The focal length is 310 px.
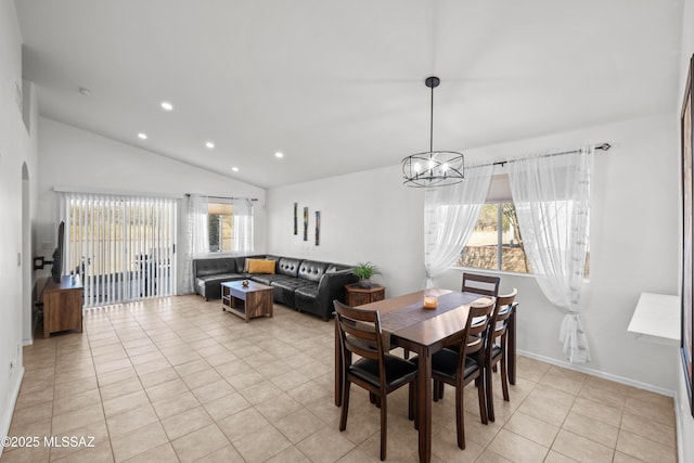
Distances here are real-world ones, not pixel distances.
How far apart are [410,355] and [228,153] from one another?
4.57m

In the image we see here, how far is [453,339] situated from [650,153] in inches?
103

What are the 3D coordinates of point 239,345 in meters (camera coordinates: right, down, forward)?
(-1.35, 1.42, 3.84)

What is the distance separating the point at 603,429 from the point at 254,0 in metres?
4.02

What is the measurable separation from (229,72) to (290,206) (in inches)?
169

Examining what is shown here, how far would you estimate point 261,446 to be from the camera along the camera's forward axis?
2.09 meters

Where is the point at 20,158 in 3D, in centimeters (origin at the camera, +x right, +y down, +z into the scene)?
(-309, -69, 291)

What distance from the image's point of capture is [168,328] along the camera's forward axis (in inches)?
176

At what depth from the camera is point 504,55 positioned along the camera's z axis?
90.0 inches

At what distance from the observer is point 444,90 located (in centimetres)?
286

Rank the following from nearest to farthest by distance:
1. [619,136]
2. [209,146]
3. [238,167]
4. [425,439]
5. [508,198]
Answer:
[425,439]
[619,136]
[508,198]
[209,146]
[238,167]

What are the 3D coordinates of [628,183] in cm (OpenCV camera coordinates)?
(269, -46, 294)

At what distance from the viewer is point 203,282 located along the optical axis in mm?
6129

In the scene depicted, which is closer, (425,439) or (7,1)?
(425,439)

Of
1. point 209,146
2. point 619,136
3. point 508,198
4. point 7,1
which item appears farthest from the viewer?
point 209,146

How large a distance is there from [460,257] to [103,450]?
402 cm

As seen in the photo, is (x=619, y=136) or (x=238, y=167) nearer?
(x=619, y=136)

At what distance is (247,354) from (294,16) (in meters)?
3.37

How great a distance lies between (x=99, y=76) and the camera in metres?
3.50

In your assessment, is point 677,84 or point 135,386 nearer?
point 677,84

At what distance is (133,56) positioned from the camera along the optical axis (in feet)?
9.90

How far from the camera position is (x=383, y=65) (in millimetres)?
2605

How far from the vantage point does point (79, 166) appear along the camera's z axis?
541cm
